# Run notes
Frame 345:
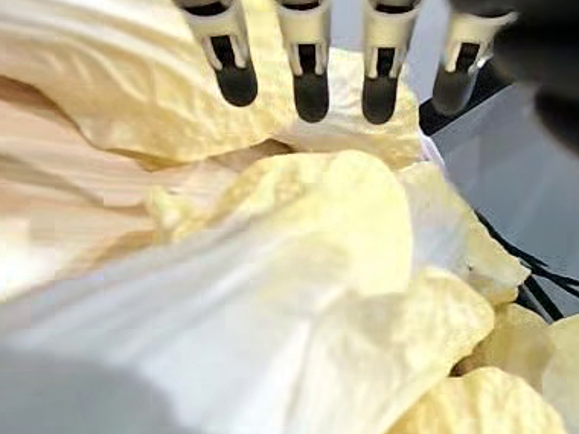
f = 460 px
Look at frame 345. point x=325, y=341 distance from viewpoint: 13.2 cm
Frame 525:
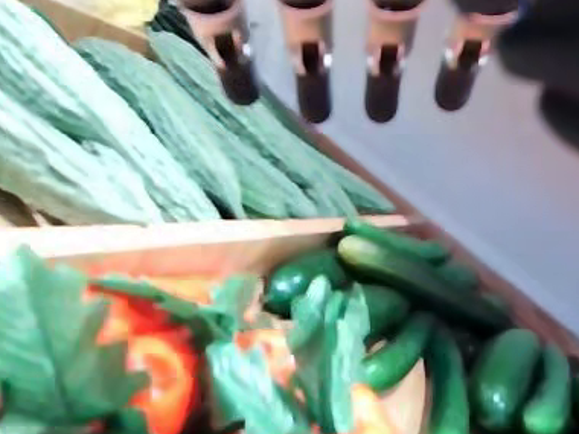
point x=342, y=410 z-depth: 16.5 cm
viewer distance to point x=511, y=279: 57.3 cm
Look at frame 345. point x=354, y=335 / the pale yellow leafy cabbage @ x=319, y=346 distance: 1.2 cm
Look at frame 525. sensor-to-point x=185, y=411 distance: 17.4 cm
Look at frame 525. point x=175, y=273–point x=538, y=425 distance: 27.2 cm
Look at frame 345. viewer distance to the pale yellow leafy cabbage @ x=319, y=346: 13.0 cm
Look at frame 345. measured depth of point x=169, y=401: 11.6 cm
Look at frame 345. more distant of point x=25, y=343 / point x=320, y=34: Point x=320, y=34
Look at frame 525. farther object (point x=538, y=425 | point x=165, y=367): Point x=538, y=425
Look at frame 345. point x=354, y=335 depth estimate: 13.5 cm
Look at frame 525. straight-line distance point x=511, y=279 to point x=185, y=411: 51.9 cm
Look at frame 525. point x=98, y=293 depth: 18.8 cm
